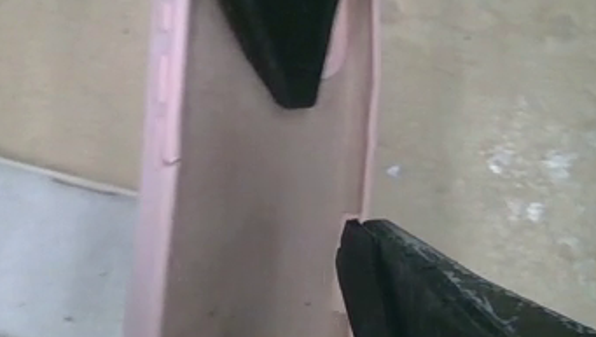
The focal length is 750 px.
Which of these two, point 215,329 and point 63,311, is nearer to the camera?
point 215,329

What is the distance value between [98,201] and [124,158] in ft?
0.075

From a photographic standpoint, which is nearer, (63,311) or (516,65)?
(63,311)

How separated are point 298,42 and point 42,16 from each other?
206 mm

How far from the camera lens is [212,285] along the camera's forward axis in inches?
7.14

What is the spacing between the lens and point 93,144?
1.072 feet

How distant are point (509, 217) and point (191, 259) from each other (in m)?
0.190

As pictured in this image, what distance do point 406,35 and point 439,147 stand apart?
0.185 feet

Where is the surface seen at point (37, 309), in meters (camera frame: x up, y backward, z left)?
(-0.058, -0.298, 0.106)

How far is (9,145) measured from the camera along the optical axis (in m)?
0.324

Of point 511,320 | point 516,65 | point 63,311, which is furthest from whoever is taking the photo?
point 516,65

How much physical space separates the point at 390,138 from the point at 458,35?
62 millimetres

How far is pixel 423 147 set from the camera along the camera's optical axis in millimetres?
337

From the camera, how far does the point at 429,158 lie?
1.101 ft

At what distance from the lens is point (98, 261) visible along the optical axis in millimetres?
308

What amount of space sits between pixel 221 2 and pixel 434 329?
0.095 metres

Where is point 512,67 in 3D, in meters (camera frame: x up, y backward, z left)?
(0.046, -0.353, -0.095)

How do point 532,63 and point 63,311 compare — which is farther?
point 532,63

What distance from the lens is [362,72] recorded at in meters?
0.230

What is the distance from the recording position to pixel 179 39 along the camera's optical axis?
0.524ft

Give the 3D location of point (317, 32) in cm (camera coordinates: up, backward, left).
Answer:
(3.5, -19.2, -0.4)

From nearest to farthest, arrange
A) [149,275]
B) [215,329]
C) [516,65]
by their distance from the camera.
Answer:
[149,275] < [215,329] < [516,65]

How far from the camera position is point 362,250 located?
143mm
